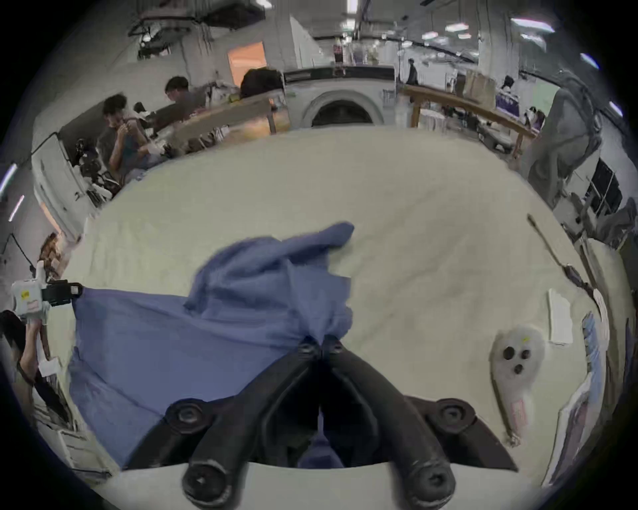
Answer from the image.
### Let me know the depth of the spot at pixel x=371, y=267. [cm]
21.0

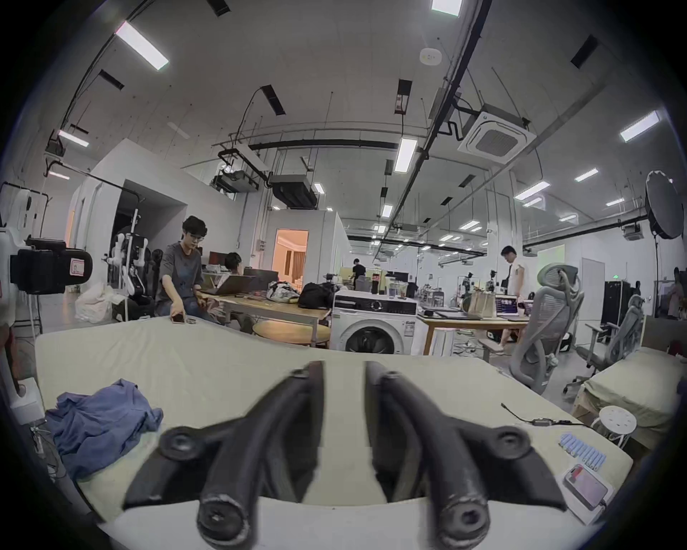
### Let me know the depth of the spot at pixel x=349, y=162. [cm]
667.5

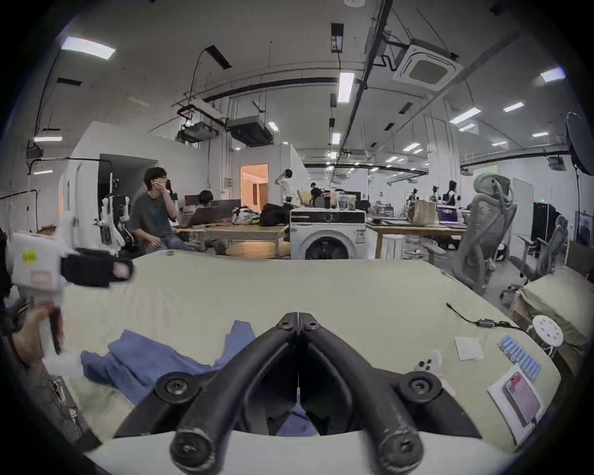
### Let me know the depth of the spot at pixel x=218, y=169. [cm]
556.0

